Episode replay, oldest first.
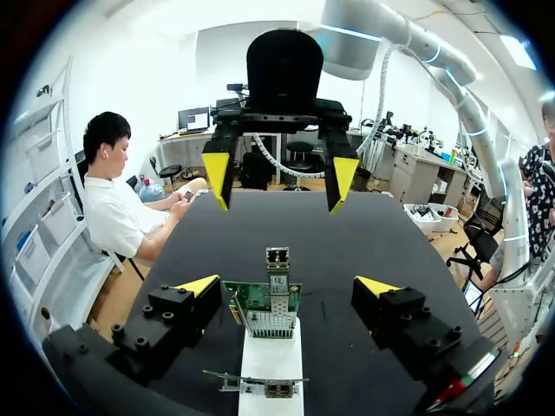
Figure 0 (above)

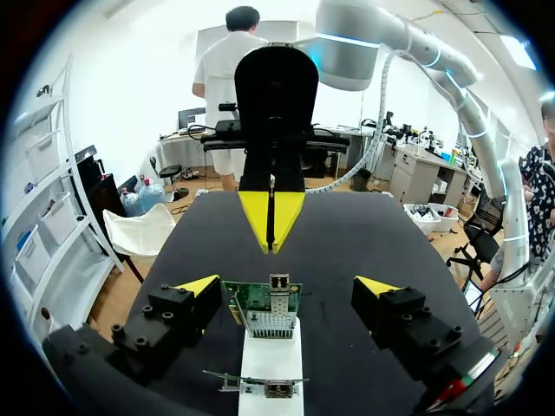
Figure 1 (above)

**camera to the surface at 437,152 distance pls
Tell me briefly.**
About 78.8 inches.

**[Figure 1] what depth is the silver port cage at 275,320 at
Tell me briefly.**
The camera is 5.9 inches from the silver port cage at 275,320.

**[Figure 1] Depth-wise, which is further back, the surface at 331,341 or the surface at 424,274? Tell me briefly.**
The surface at 424,274 lies farther out.

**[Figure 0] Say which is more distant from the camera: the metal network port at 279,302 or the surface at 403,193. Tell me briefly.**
The surface at 403,193, by depth.

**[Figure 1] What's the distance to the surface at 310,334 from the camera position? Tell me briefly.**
The depth is 8.8 inches.

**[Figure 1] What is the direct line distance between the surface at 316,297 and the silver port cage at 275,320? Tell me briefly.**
About 5.9 inches, straight-line.

